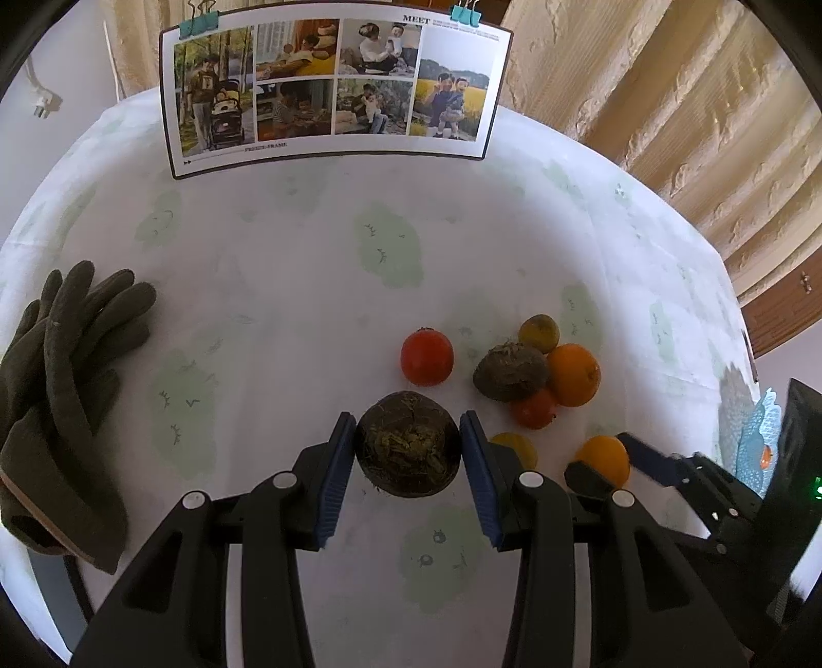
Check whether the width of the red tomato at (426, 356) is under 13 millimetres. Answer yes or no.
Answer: No
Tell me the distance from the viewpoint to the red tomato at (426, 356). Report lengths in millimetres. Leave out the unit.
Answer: 157
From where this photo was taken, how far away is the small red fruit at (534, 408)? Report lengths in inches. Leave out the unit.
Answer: 6.3
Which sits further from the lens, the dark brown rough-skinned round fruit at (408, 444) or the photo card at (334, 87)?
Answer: photo card
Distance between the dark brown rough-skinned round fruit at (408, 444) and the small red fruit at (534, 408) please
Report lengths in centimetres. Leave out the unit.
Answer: 9.0
